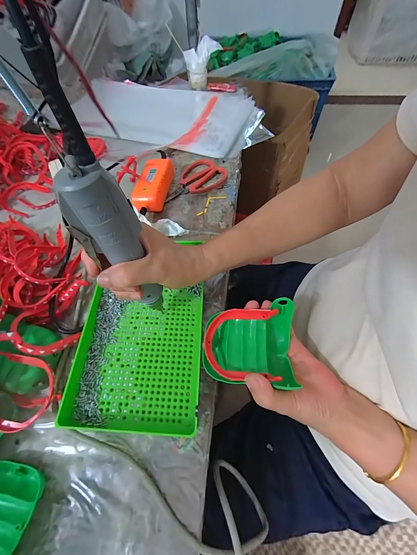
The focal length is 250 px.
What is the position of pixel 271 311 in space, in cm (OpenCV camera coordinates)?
(7.0, 3.8, 28.1)

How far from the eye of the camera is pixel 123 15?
197.0 cm

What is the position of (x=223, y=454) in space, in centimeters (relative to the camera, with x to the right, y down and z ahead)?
(2.2, 26.8, 38.3)

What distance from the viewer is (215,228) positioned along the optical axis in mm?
437

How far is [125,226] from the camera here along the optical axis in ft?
0.657

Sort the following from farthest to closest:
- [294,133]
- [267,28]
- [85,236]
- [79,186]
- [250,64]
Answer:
1. [267,28]
2. [250,64]
3. [294,133]
4. [85,236]
5. [79,186]

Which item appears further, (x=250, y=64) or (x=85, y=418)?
(x=250, y=64)

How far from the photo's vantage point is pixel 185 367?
0.312m

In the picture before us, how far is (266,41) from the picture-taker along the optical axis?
1754 millimetres

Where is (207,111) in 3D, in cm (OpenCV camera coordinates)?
(-0.4, -41.9, 62.5)

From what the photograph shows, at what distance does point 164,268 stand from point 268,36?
236.3cm

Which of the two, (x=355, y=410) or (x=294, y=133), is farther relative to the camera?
(x=294, y=133)

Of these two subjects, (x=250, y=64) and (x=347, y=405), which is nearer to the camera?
(x=347, y=405)

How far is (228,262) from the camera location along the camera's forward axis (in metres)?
0.289

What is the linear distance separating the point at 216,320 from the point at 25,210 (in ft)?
1.517

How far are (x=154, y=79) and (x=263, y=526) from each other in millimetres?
2823

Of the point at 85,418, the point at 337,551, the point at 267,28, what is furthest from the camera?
the point at 267,28

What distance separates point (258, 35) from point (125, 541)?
8.337 ft

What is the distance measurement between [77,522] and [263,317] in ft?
0.900

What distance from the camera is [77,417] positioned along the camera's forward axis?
0.280 meters

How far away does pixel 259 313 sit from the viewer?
0.936 ft

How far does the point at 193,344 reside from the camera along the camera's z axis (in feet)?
1.069
